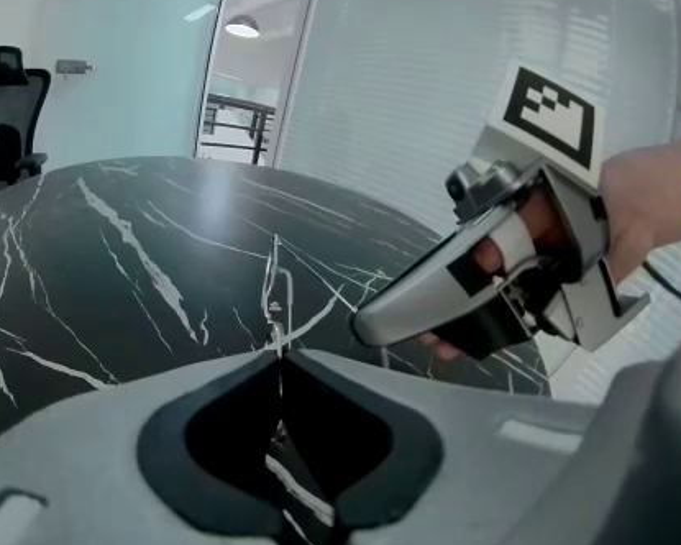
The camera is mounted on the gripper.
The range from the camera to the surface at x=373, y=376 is 3.6 inches.
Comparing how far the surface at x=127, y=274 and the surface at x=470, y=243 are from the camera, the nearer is the surface at x=470, y=243.
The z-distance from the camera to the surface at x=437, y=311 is 5.2 inches.
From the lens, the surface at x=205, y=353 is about 5.6 inches away.
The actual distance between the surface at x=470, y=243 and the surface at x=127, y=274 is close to 9.5 inches.
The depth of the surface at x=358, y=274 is 11.5 inches.
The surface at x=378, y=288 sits 11.1 inches from the camera.
